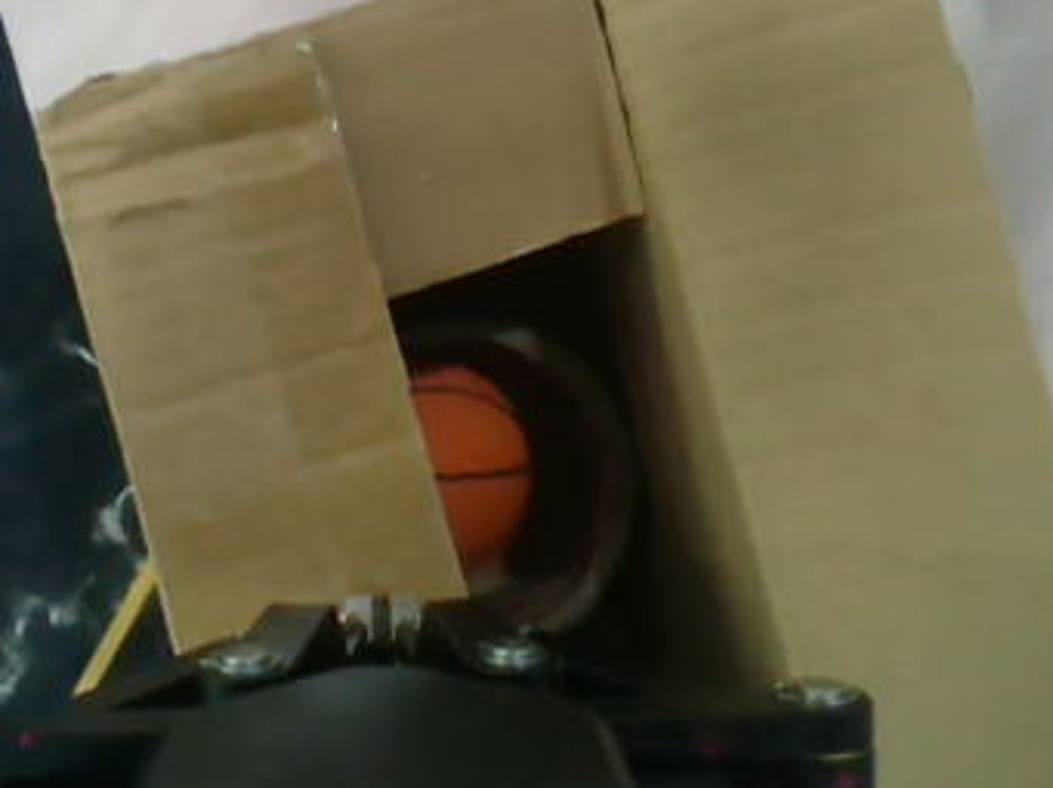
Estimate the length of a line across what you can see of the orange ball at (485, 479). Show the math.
Real span ≈ 4.7 cm
Opposite edges: (454, 369), (505, 547)
Apparent span = sqrt((505 - 454)^2 + (547 - 369)^2) = 185 px
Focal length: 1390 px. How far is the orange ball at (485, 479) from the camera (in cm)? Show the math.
Depth = focal length * real span / apparent span = 1390 * 4.7 / 185 = 35.3 cm
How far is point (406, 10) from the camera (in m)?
0.271
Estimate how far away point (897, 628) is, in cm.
25.7
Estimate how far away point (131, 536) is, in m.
0.394
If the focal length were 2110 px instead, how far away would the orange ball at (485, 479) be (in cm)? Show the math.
Depth = focal length * real span / apparent span = 2110 * 4.7 / 185 = 53.6 cm
